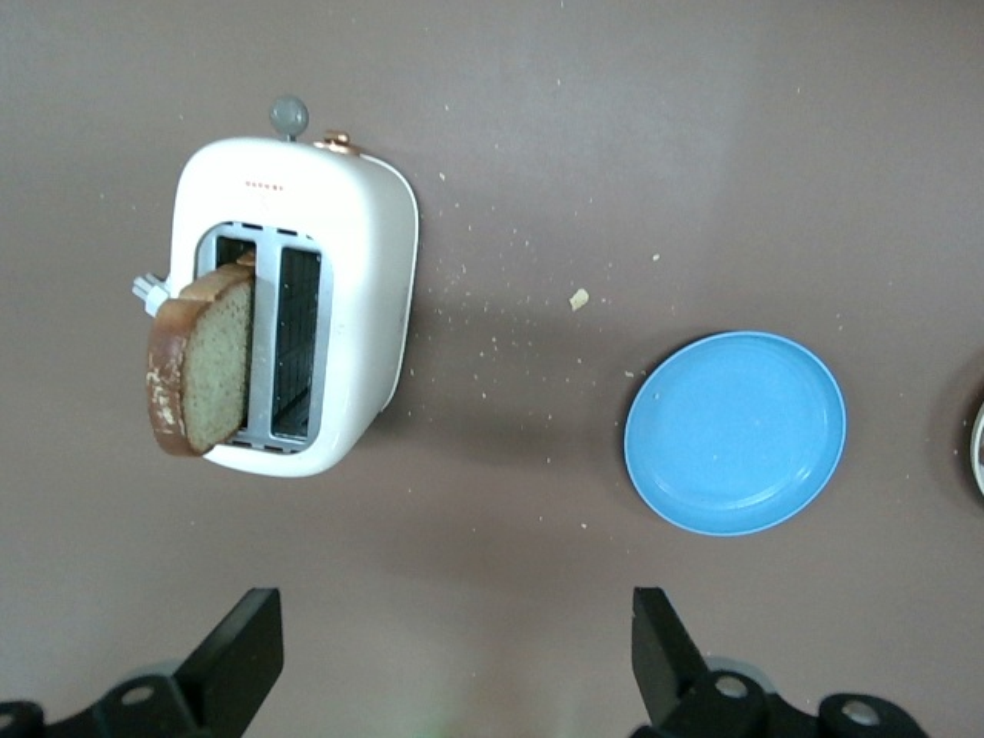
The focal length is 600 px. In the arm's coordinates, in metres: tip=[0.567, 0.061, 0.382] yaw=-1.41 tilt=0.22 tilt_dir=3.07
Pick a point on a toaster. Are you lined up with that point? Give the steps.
Toaster: pixel (355, 269)
Going straight down, the gripper lands at: (507, 315)
Error right in the picture ~ -0.088 m
Error up in the picture ~ 0.063 m
Picture right, in the arm's axes = (cos(yaw), sin(yaw)) = (cos(-1.41), sin(-1.41)) = (0.160, -0.987)
Picture up, in the arm's axes = (-sin(yaw), cos(yaw)) = (0.987, 0.160)
Move = error right * picture right + error up * picture up = -0.088 * (0.160, -0.987) + 0.063 * (0.987, 0.160) = (0.048, 0.097) m
Target = tip + move = (0.567, 0.061) + (0.048, 0.097) = (0.615, 0.158) m
Distance to move = sqrt(0.048**2 + 0.097**2) = 0.108 m
Lined up (within 0.02 m)? 0.108 >= 0.02, so no
